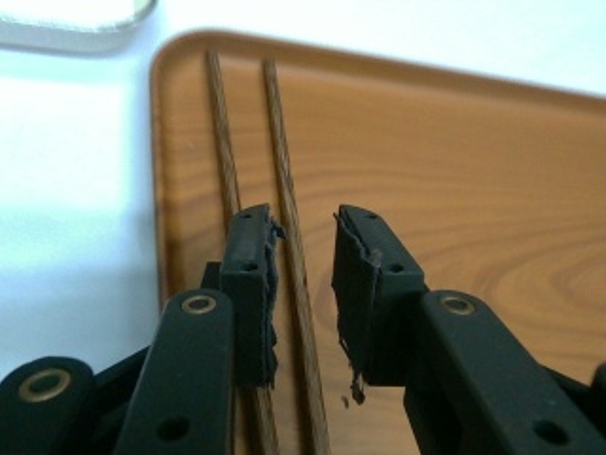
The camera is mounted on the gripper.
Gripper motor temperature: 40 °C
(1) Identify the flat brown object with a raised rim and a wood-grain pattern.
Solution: It is a wood-grain tray.
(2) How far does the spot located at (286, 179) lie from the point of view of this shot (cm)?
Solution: 16.0
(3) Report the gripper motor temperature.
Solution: The gripper motor temperature is 40 °C.
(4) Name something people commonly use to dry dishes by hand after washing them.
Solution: People commonly use a dish towel to dry dishes by hand.
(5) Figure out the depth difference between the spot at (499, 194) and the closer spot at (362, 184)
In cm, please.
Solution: 3.3
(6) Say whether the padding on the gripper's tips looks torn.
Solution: Yes, it looks torn.
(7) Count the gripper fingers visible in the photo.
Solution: Two gripper fingers.
